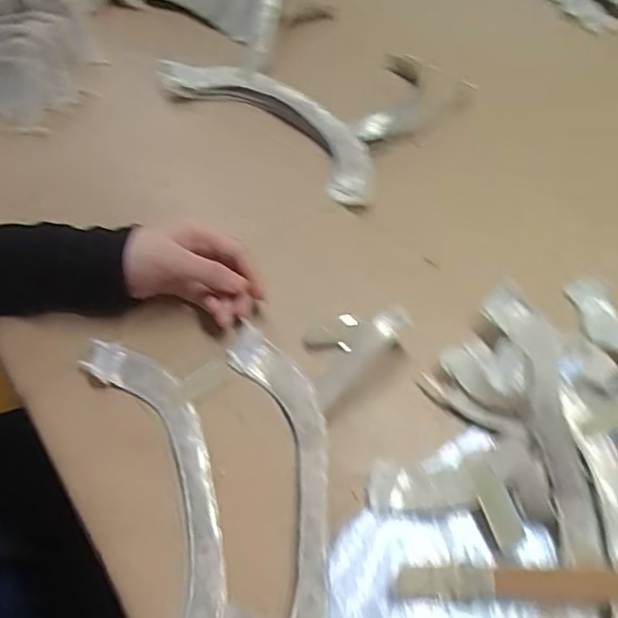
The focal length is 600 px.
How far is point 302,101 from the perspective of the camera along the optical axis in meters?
0.564

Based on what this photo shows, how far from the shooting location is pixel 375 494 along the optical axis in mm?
378

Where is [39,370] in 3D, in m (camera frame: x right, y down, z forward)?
(-0.192, 0.044, 0.436)

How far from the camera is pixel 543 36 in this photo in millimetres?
682

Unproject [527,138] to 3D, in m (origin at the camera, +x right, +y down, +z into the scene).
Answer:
(0.223, -0.174, 0.602)

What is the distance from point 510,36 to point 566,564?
619mm

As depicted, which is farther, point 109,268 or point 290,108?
point 290,108

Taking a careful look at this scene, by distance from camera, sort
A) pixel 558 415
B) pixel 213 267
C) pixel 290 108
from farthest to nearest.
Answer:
pixel 290 108 > pixel 213 267 > pixel 558 415

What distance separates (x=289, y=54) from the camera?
2.227ft

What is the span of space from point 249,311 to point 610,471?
0.264 meters

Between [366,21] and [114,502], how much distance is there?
0.773 meters

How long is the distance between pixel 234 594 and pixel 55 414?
0.172 m

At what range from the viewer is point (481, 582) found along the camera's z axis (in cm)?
34.4

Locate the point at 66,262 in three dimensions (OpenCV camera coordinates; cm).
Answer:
(-18.2, -3.5, 45.6)

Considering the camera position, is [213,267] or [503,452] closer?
[503,452]

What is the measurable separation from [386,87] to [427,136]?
0.383 ft

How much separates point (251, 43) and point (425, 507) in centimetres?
50.7

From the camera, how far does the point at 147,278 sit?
17.08 inches

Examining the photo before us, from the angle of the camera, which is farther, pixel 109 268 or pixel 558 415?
pixel 109 268

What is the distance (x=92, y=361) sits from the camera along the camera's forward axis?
437mm

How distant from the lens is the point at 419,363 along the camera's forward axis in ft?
1.417

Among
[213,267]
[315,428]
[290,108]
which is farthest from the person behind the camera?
[290,108]

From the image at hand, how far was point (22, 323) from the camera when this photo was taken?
459 millimetres
